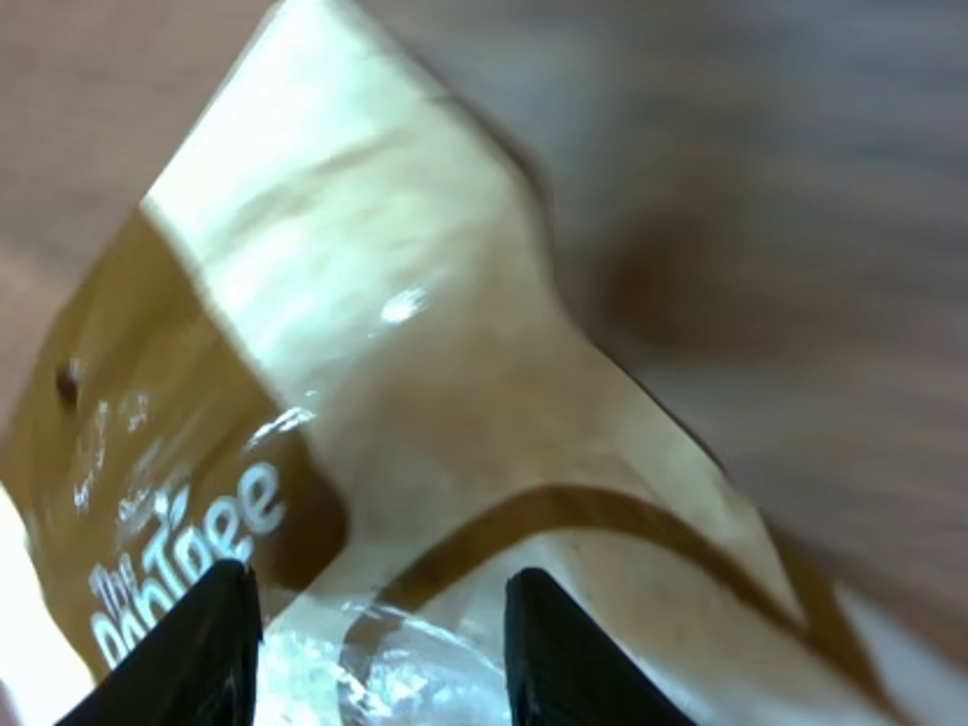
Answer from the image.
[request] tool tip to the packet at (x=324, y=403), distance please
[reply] 3.7 cm
